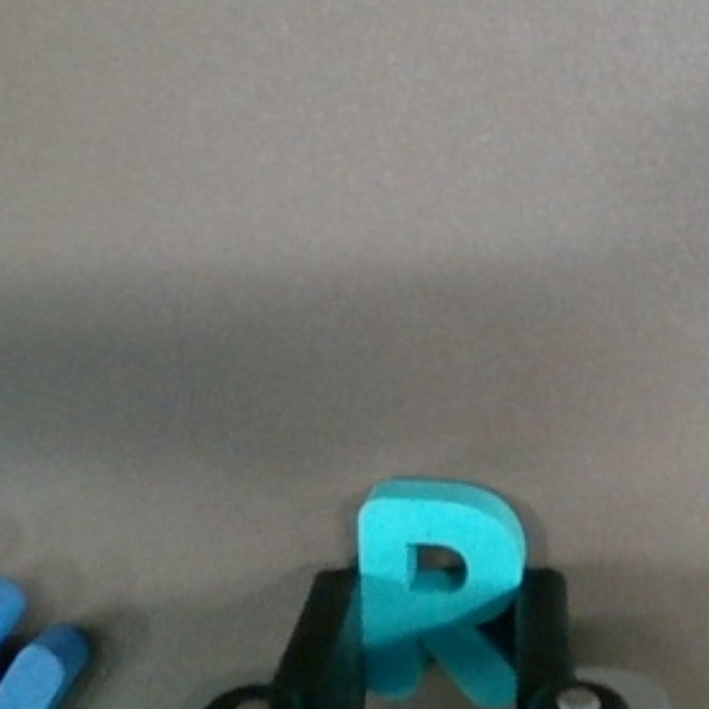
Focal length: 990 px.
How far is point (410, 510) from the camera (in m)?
0.149
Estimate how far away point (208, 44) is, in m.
0.155
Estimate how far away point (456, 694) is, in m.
0.163
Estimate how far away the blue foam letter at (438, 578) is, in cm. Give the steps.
True span ≈ 2.8 cm
Edge pixels: (434, 655), (445, 482)
Apparent span = √((445 - 434)² + (655 - 482)²) = 173 px
Depth = focal length × true span / apparent span = 990 × 2.8 / 173 = 16.0 cm
